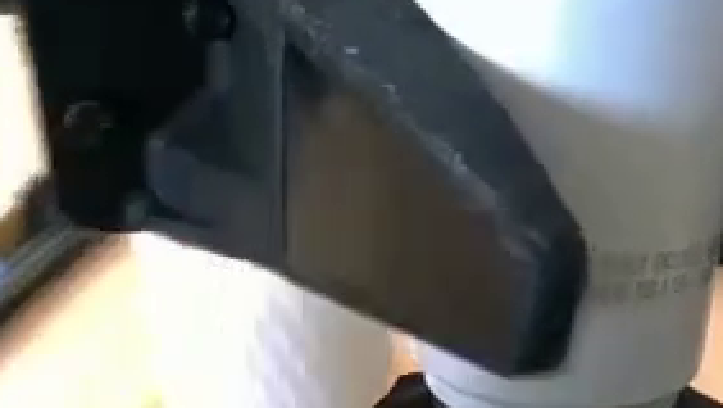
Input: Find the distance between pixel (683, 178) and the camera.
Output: Approx. 7.3 centimetres.
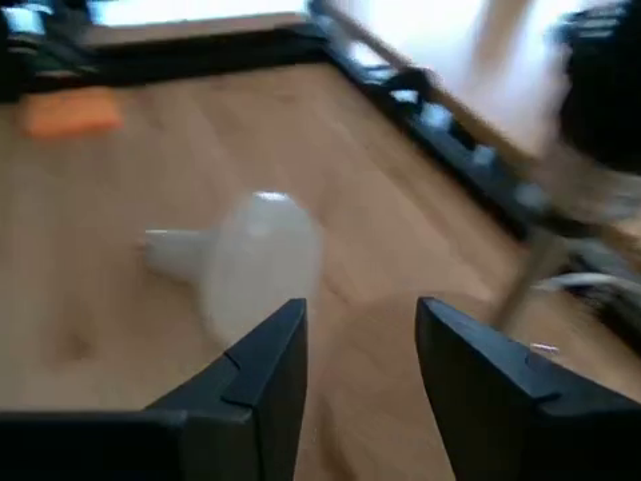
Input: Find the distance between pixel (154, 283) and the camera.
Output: Approx. 29.6 centimetres.
